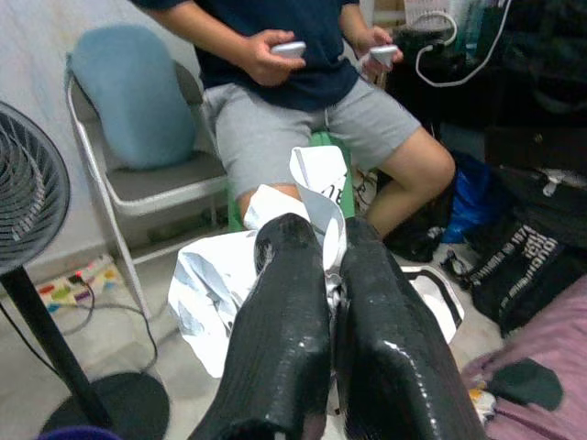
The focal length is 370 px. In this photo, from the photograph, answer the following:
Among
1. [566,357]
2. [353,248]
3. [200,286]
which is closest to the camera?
[353,248]

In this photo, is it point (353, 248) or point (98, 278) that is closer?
point (353, 248)

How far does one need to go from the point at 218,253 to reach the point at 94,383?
1079 mm

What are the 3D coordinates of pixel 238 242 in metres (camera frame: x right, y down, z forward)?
(-0.015, 0.007, 0.103)

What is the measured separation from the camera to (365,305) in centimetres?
6.3

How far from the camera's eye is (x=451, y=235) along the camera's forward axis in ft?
4.276

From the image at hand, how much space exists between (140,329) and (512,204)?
3.803ft

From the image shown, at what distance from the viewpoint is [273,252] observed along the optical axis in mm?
76

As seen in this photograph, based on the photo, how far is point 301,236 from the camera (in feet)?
0.255

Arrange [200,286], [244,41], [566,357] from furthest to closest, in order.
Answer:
[244,41] → [566,357] → [200,286]

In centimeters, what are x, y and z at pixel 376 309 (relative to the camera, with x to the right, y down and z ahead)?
(1.4, 1.5, 6.2)

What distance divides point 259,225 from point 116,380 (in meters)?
1.056

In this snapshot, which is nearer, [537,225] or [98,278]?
[537,225]

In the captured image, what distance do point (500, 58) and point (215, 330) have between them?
107.3 centimetres

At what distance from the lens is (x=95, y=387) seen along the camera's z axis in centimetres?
95.4

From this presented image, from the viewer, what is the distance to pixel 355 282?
0.227ft

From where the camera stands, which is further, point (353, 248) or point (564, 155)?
point (564, 155)

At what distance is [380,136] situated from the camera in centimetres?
91.5

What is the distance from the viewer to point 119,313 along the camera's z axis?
1.199 m

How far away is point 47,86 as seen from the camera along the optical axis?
1151mm

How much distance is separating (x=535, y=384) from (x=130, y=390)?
2.907ft

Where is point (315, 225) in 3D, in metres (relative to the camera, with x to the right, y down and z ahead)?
(0.006, 0.002, 0.097)

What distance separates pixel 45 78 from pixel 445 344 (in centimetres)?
140.7
